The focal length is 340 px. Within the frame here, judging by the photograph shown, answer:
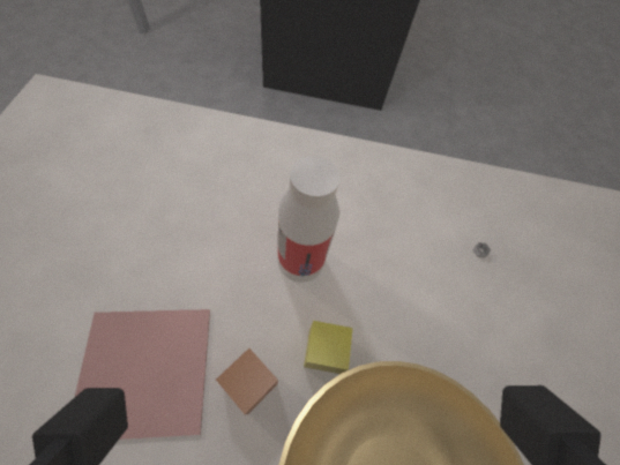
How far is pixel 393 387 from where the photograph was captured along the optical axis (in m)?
0.245

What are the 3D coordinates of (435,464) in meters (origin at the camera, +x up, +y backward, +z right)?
(-0.167, -0.236, 0.090)

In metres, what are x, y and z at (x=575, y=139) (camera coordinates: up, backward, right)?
(0.443, -1.647, 1.266)

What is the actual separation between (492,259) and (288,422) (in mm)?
241

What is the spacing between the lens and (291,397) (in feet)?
0.827

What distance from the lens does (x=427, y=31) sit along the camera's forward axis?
6.468 ft

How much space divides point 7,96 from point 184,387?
6.062ft

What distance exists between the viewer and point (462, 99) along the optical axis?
1.711 meters

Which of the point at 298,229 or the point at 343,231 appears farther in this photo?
the point at 343,231

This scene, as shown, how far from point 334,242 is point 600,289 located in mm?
258

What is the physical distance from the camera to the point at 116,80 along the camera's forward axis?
155.8 centimetres

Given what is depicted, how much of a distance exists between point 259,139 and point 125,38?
71.18 inches

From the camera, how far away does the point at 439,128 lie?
159.7 cm

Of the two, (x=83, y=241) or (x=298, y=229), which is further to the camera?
(x=83, y=241)

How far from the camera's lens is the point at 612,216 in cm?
36.9

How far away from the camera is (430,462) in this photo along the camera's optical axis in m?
0.236
